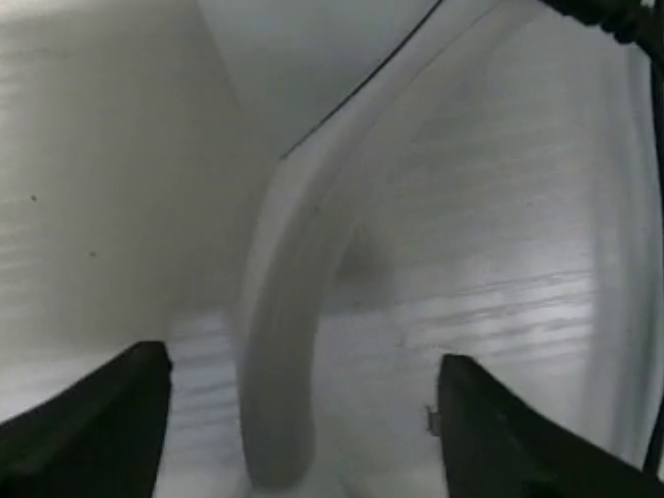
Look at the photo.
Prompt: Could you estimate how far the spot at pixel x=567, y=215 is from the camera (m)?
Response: 0.168 metres.

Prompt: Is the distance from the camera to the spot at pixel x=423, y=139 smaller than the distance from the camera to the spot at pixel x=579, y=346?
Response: Yes.

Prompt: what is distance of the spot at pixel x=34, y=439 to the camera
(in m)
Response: 0.095 metres.

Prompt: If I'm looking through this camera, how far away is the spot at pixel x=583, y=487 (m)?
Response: 0.081 metres.

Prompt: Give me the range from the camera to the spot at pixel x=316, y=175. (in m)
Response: 0.138 metres.

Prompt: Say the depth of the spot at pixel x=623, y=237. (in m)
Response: 0.173 metres.

